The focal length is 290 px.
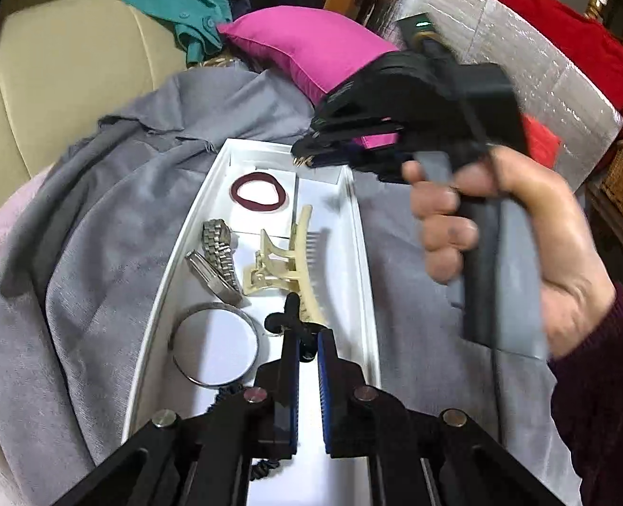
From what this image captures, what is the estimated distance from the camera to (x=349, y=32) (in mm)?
390

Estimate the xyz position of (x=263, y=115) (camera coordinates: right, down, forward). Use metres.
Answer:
(-0.076, -0.224, 0.435)

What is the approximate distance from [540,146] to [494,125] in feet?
3.243

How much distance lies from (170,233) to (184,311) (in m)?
0.085

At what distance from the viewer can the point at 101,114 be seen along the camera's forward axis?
0.923 ft

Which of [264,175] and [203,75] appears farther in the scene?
[203,75]

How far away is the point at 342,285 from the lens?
23.6 cm

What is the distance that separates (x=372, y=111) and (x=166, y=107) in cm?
35.7

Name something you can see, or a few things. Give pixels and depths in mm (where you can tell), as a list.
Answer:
- silver watch [219,256]: 225 mm
- black bead bracelet [264,465]
- silver bangle [214,346]
- maroon hair tie [259,187]
- grey blanket [81,242]: 184 mm
- white divided tray [365,280]: 201 mm

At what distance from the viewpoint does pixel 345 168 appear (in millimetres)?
298

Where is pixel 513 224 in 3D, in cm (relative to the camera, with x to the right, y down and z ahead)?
(8.7, -1.3, 10.3)

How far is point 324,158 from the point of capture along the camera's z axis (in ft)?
0.778

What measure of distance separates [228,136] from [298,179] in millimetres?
136

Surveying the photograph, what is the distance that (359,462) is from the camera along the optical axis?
0.146m

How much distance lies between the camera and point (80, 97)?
24.4 centimetres

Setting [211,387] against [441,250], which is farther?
[211,387]

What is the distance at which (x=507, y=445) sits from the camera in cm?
18.7

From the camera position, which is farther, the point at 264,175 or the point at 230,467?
the point at 264,175
